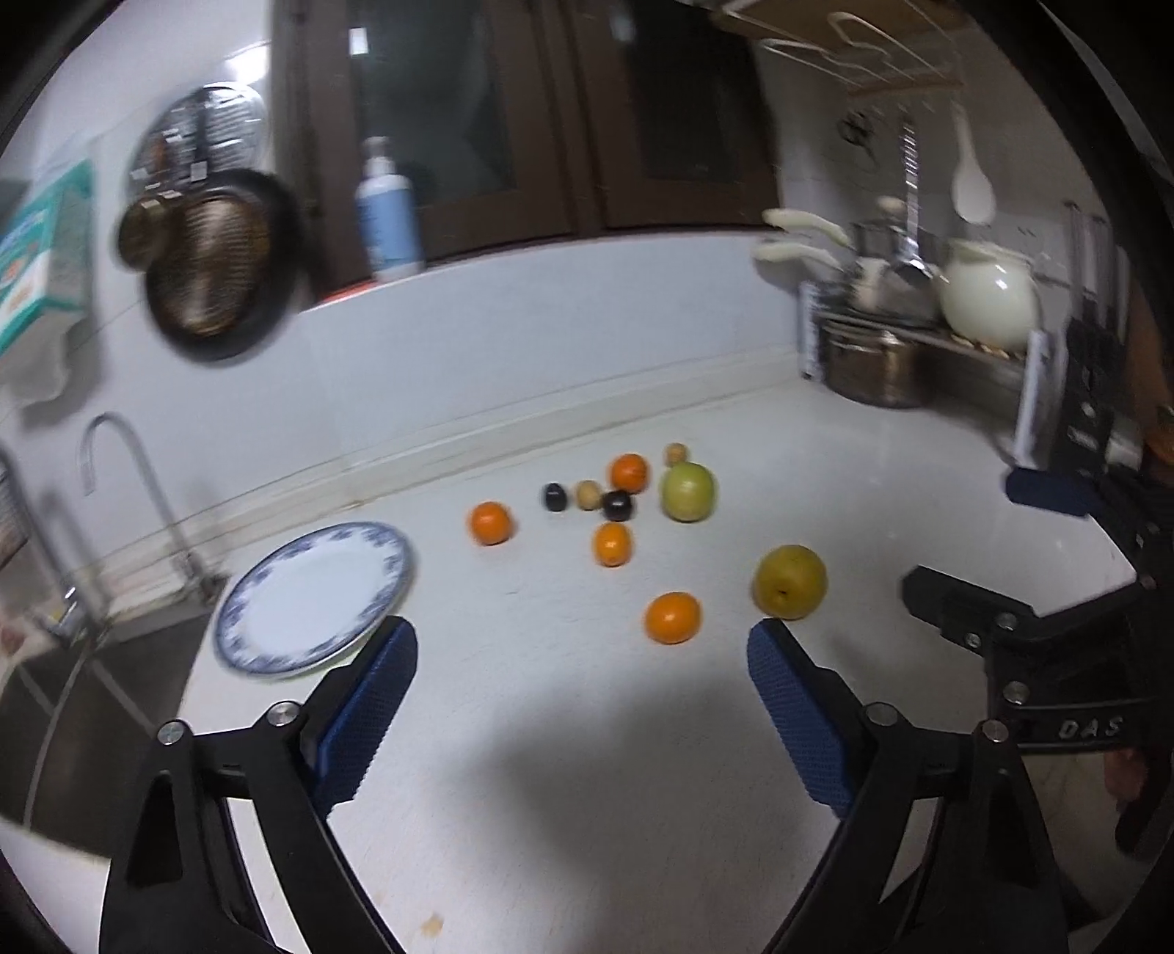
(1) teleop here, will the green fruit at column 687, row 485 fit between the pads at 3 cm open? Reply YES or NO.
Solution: NO.
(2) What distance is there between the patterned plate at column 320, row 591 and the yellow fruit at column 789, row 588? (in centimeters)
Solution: 39.4
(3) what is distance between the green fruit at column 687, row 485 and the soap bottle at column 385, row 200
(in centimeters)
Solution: 45.4
